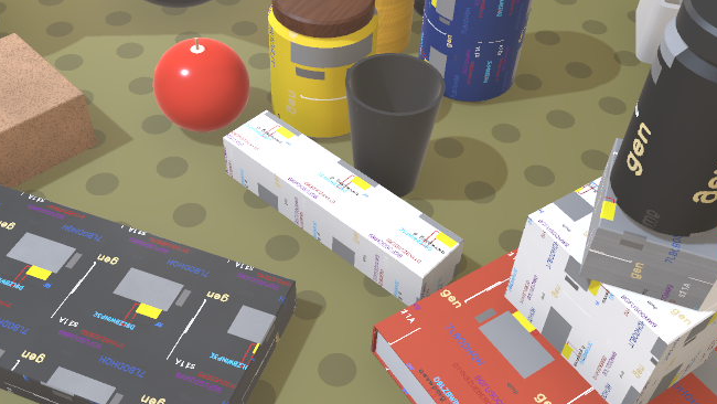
Q: Along the viewing direction, how far away is the surface at (654, 200) (inches)? Round it. Format: JSON
A: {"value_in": 15}
Q: How far is the surface at (281, 27) from where the picture was taken (inches)? Round it. Format: JSON
A: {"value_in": 24}
Q: Which sits closer to the camera, the surface at (117, 210) or the surface at (509, 76), in this frame? Format: JSON
A: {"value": "surface at (117, 210)"}
Q: Depth-wise, the surface at (533, 44) or the surface at (507, 343): which comes first? Format: JSON
A: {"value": "surface at (507, 343)"}
Q: How far is the surface at (117, 210) located from the surface at (281, 27) (inches)? Round it. Format: JSON
A: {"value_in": 7}
Q: What's the depth of the surface at (715, 316) in this frame (inches)? Round it. Format: JSON
A: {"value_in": 17}
